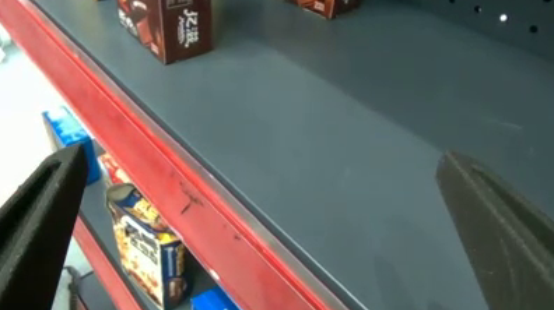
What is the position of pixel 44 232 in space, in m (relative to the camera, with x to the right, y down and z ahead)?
(-0.048, 0.016, 0.088)

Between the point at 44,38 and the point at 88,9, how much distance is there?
0.167 feet

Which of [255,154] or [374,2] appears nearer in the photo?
[255,154]

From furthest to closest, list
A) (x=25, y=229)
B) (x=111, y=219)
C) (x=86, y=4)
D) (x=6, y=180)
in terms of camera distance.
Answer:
1. (x=6, y=180)
2. (x=111, y=219)
3. (x=86, y=4)
4. (x=25, y=229)

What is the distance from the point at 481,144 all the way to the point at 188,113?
0.196 m

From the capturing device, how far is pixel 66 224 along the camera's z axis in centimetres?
10.1

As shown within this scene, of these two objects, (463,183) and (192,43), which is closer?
(463,183)

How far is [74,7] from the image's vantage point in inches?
16.77

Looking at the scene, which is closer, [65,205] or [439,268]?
[65,205]

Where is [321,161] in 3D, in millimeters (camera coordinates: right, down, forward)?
(26, 4, 287)

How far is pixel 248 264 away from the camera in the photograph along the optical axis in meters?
0.259

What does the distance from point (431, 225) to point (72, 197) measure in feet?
0.663

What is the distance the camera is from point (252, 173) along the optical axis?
0.274 metres

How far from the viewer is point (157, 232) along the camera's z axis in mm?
552

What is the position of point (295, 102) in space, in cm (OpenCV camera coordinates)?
(1.2, -3.7, 33.1)

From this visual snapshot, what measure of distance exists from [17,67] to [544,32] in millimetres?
1858

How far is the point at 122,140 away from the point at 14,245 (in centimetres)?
27.1

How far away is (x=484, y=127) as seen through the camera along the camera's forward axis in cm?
32.5

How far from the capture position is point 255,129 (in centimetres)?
30.6

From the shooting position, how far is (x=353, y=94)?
0.345 meters

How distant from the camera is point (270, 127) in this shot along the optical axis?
1.011 feet

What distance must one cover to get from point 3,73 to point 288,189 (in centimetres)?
184.2

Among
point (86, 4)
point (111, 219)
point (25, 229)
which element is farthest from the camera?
point (111, 219)
